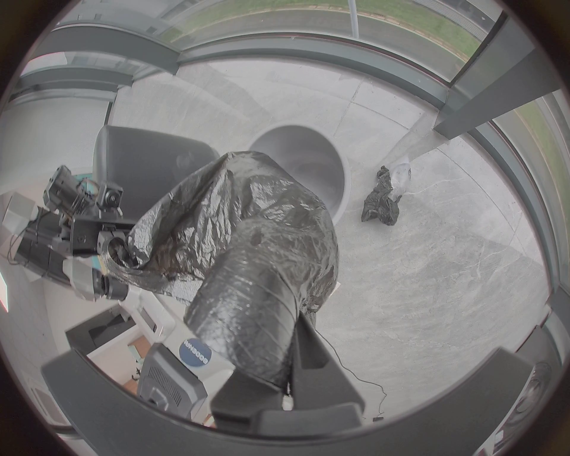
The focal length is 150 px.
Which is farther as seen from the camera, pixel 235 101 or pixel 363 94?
pixel 235 101

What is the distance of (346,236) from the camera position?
47.9 centimetres

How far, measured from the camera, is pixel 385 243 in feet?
1.425

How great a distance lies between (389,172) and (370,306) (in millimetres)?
460

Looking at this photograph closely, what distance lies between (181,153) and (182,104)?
586mm

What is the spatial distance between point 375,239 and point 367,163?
0.765ft

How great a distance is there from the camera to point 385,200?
0.344 m

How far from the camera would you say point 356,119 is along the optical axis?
0.384 meters

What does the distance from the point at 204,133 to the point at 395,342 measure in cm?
127.1

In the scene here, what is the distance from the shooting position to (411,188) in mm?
370

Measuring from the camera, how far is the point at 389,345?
0.486 metres

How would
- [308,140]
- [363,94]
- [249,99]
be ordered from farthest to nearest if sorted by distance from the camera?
[249,99] > [363,94] > [308,140]

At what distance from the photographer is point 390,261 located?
438mm

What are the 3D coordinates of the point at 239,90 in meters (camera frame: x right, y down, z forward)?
(-0.192, -0.581, 0.496)

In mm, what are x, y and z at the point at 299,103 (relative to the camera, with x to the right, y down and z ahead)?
(51, -423, 433)

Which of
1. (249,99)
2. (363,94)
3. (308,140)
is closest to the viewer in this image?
(308,140)

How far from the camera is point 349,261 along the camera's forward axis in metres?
0.492

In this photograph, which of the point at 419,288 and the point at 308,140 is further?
the point at 419,288

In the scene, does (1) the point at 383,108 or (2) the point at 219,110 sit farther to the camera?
(2) the point at 219,110

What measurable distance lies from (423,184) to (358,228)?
0.247 metres

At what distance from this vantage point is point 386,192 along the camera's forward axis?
0.342 m

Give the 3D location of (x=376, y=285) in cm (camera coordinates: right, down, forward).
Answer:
(31.9, 19.6, 46.9)
